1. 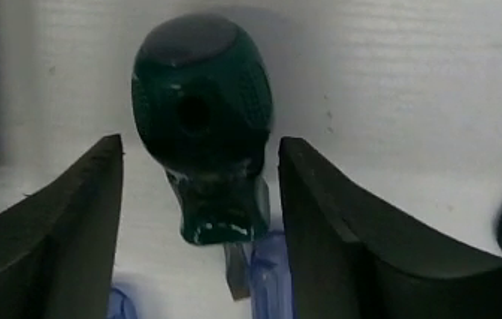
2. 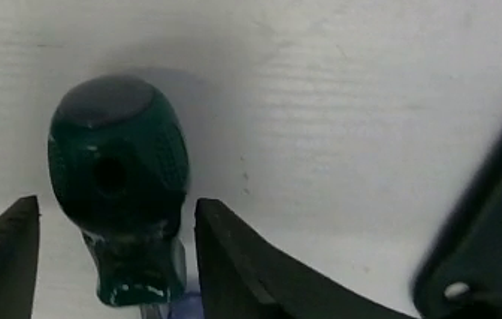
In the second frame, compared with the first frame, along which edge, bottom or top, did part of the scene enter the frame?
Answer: Top.
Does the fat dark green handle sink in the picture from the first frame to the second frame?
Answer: Yes.
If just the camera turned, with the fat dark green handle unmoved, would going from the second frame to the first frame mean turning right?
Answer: No.
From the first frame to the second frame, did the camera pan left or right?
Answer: Right.
